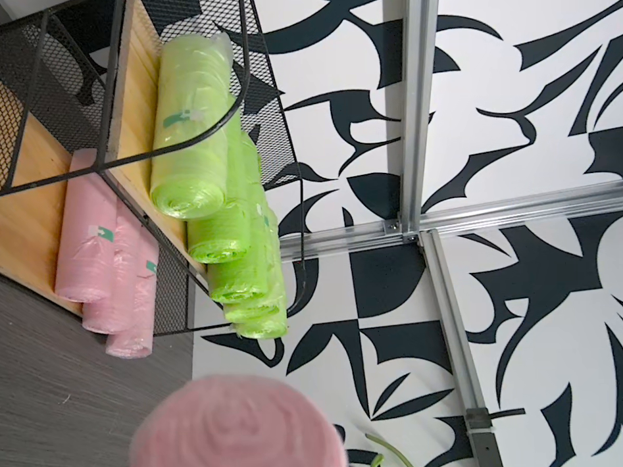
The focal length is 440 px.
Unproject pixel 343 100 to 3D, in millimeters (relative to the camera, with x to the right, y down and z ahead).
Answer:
(37, -173, 637)

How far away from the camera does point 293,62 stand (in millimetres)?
571

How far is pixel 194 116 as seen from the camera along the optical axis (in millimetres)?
298

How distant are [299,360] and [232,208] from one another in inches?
20.78

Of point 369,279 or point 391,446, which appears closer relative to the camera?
point 391,446

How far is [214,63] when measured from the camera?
1.093 ft

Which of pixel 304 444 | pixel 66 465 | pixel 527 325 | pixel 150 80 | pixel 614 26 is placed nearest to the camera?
pixel 304 444

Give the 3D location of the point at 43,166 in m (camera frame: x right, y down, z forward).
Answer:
(-0.267, -0.063, 0.399)

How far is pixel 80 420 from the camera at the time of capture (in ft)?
1.378

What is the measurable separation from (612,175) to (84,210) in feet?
2.803

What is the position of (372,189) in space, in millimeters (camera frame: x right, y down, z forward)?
(99, -72, 815)

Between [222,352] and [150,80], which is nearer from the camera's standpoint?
[150,80]

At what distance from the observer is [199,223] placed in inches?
13.25

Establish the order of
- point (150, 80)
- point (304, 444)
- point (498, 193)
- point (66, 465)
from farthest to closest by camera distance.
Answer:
point (498, 193) > point (66, 465) > point (150, 80) > point (304, 444)

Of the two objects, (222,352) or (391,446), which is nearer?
(391,446)

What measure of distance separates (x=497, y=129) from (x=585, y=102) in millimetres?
111

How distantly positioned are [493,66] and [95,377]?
1.997 feet

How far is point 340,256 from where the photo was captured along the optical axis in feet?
2.968

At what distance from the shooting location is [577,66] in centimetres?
64.7

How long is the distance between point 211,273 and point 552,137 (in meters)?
0.606

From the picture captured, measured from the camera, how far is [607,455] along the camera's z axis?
2.326ft

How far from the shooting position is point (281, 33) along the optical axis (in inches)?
21.02

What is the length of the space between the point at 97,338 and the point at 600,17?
68.2 cm
